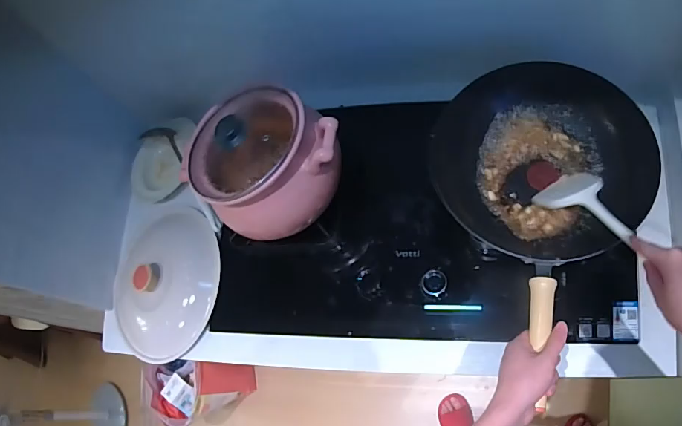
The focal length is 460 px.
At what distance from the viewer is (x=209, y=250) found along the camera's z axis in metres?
0.884

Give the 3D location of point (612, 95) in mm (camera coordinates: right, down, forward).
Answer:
(376, -193, 576)

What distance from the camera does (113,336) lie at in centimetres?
89.9

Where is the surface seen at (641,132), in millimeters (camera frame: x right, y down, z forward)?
(403, -135, 542)

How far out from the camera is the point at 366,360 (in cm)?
71.1

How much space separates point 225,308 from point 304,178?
12.37 inches

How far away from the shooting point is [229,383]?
1.423 meters

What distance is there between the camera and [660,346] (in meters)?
0.564

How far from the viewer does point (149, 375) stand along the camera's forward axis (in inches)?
52.48

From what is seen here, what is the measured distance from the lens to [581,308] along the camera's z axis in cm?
64.4

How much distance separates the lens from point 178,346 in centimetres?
86.2

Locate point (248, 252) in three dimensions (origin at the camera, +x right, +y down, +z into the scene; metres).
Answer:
(-0.169, 0.063, 0.825)

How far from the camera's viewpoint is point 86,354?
174.8cm
